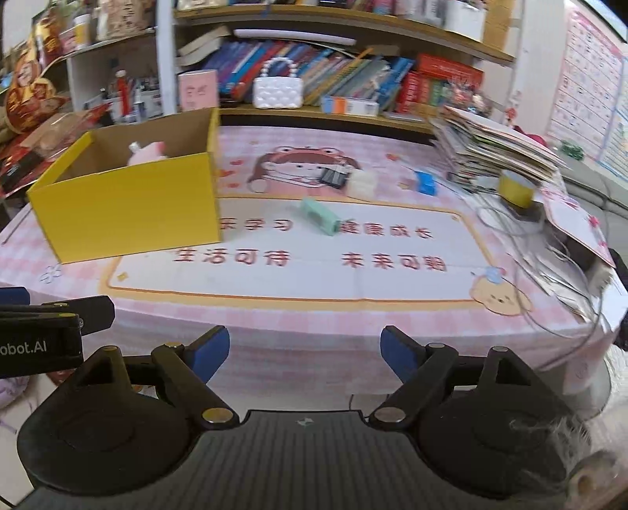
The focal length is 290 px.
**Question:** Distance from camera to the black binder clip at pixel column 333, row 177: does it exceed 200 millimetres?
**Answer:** Yes

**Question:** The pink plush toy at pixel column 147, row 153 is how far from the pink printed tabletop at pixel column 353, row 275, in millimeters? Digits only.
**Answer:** 356

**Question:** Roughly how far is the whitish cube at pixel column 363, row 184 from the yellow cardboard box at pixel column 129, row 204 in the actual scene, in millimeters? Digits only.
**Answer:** 335

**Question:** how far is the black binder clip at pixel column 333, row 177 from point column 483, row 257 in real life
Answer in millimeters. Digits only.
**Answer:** 276

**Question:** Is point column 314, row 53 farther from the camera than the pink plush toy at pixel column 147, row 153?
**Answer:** Yes

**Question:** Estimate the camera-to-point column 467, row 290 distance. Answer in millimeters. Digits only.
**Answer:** 327

